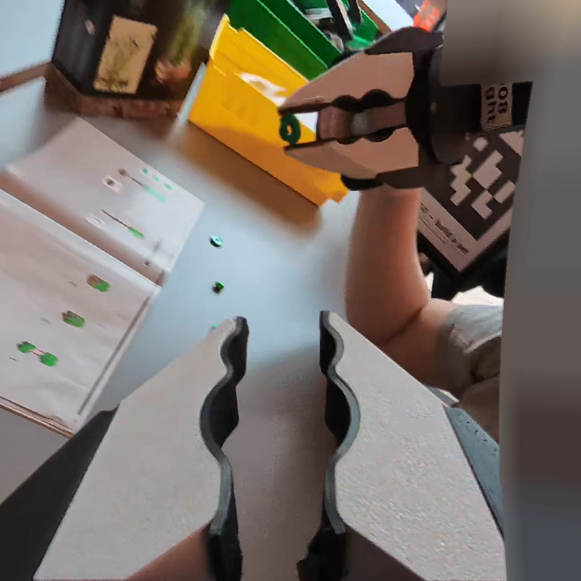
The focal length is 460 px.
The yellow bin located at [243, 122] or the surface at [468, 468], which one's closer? surface at [468, 468]
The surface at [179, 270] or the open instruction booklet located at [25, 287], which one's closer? open instruction booklet located at [25, 287]
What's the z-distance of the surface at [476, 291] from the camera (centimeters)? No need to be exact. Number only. 113
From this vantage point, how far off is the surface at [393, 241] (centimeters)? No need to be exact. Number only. 45
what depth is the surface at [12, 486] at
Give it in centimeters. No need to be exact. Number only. 29
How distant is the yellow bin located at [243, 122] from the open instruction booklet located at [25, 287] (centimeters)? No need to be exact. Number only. 47
